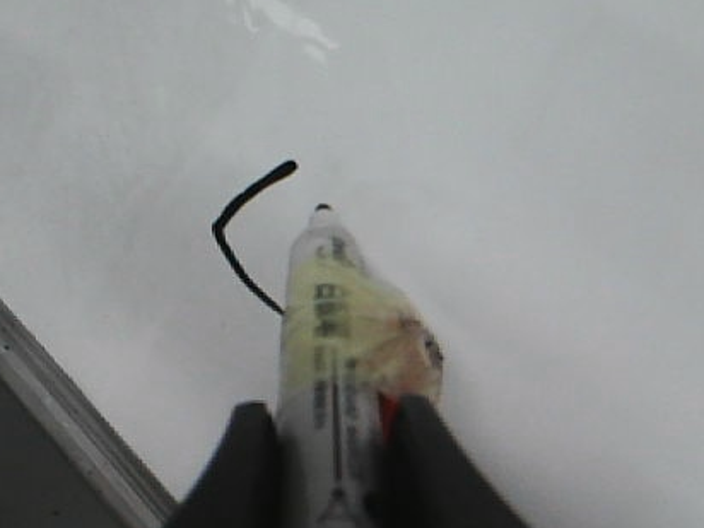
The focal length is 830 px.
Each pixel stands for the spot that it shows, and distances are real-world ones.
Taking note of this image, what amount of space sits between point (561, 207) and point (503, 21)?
0.147ft

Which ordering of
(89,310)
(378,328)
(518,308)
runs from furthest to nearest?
(89,310)
(518,308)
(378,328)

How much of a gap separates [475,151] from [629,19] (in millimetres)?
44

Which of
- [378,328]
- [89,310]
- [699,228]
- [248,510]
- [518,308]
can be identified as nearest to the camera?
[248,510]

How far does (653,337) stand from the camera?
184 millimetres

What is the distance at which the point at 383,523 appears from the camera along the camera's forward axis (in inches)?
3.84

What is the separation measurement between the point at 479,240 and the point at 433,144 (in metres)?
0.026

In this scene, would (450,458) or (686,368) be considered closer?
(450,458)

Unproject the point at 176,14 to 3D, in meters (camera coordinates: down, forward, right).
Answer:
(-0.071, 0.235, -0.050)

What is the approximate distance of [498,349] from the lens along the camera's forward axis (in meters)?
0.201

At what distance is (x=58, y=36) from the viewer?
0.256 m

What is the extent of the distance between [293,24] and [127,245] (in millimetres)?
85

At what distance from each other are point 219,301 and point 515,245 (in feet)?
0.290

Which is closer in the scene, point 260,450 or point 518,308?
point 260,450

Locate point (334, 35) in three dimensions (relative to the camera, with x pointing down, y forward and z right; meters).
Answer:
(-0.059, 0.213, -0.005)

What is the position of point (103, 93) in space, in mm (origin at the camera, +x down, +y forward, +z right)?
(-52, 250, -75)

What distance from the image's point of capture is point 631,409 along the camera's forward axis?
0.188m

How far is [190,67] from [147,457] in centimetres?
11.8

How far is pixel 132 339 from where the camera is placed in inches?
10.06

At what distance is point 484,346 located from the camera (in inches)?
7.99

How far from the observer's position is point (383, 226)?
0.212m

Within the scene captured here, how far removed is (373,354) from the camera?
0.413 feet

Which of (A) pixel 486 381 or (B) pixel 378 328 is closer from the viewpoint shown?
(B) pixel 378 328
